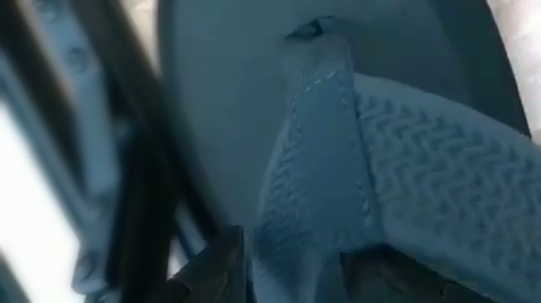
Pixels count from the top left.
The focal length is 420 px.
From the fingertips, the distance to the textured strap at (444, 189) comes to 4 centimeters.
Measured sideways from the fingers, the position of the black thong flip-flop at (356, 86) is 1 centimeter right.
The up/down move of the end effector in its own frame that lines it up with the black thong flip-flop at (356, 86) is 4 centimeters up.
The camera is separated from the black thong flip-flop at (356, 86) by 9 centimeters.
